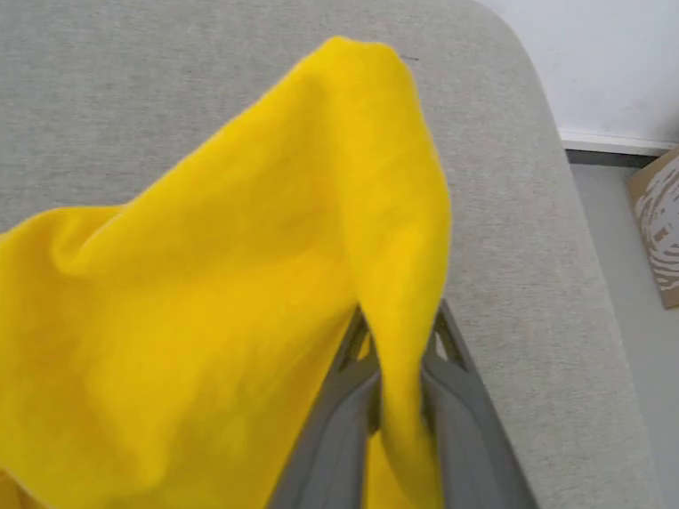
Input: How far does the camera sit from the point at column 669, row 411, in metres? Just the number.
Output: 0.586
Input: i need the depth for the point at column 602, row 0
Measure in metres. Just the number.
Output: 0.426
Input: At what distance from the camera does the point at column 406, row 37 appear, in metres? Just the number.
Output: 0.279
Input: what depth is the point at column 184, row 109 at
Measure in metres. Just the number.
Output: 0.220
